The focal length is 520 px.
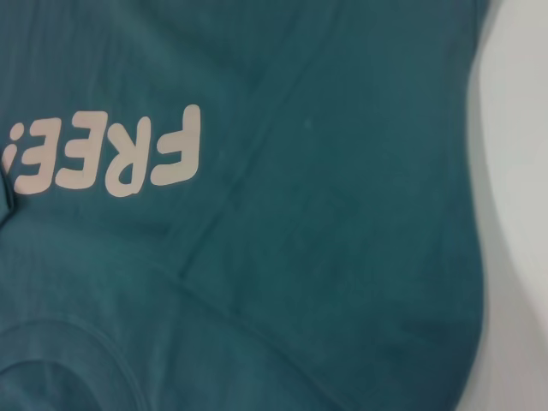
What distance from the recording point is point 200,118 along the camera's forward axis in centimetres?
31.3

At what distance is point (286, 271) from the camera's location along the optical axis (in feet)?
0.86

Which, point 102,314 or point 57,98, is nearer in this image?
point 102,314

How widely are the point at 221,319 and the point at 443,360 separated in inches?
4.36

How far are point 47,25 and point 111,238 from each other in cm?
19.6

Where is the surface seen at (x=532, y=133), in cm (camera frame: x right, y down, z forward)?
(11.3, -3.4, 23.4)

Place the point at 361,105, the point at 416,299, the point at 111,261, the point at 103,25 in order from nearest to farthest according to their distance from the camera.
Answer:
the point at 416,299 → the point at 361,105 → the point at 111,261 → the point at 103,25

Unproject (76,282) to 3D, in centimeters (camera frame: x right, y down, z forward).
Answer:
(-12.5, 4.6, 32.4)

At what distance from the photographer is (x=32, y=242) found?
0.35 meters

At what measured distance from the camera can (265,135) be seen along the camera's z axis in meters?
0.29

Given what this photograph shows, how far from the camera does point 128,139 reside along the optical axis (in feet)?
1.10

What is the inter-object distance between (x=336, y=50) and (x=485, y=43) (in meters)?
0.07

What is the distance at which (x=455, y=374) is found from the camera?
21.9 cm

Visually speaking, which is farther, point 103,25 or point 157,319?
point 103,25

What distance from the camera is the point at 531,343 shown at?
0.700ft

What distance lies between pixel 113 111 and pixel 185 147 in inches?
2.79

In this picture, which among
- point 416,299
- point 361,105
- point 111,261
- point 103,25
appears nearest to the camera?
point 416,299

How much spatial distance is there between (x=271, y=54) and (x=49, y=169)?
0.18 metres

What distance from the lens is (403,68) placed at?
26.4cm

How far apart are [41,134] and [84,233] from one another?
9.3 cm

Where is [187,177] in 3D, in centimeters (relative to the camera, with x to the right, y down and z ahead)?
(-5.4, -1.8, 30.6)

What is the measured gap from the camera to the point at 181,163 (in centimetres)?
31.1
